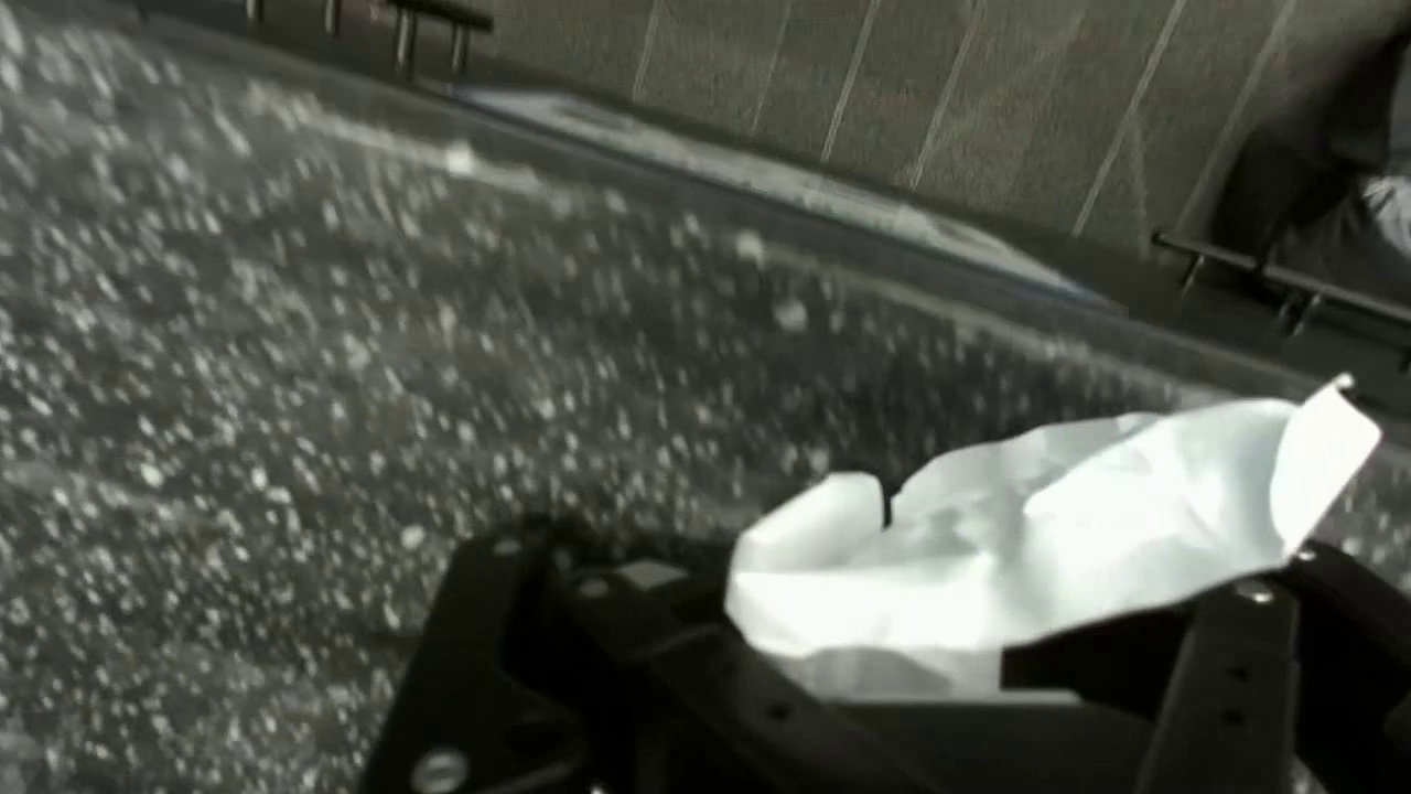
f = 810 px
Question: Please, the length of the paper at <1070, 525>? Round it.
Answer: 9 cm

